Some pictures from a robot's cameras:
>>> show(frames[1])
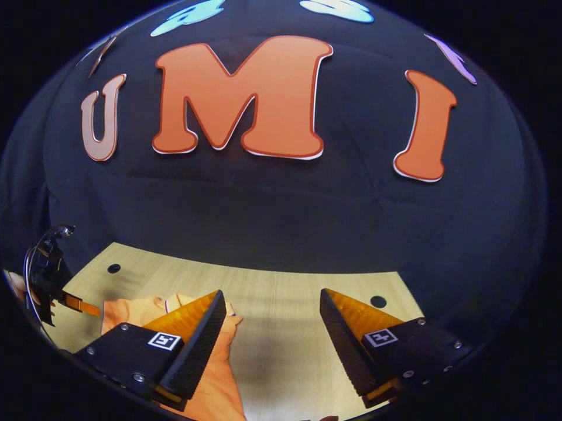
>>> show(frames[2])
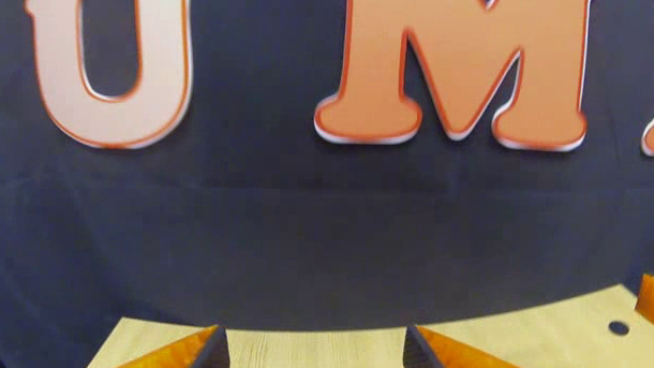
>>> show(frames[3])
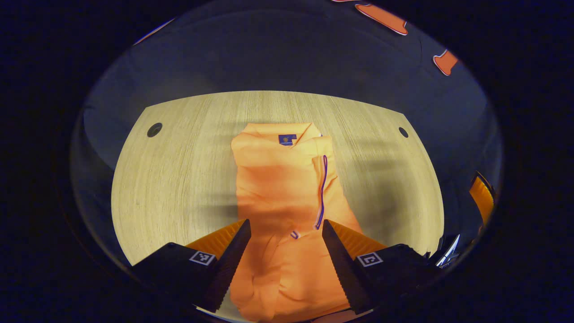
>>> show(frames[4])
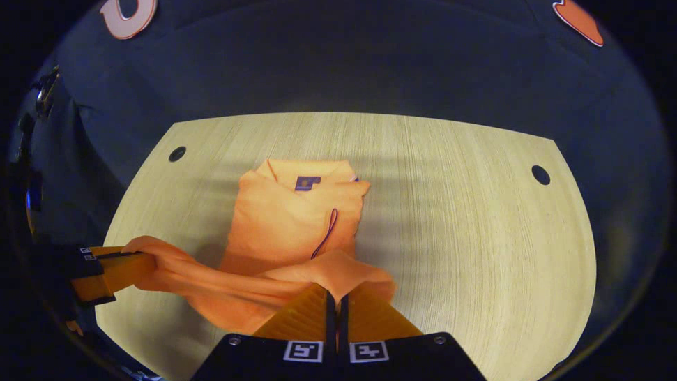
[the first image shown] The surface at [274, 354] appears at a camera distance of 28.2 centimeters.
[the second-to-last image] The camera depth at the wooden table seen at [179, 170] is 25.2 centimeters.
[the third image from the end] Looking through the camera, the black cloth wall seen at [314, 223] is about 45.4 centimeters away.
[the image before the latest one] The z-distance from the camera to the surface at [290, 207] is 24.1 centimeters.
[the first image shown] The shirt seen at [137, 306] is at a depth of 30.8 centimeters.
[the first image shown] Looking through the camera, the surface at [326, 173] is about 34.5 centimeters away.
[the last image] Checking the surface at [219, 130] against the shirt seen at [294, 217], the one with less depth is the shirt seen at [294, 217].
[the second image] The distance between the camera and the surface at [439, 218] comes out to 44.2 centimeters.
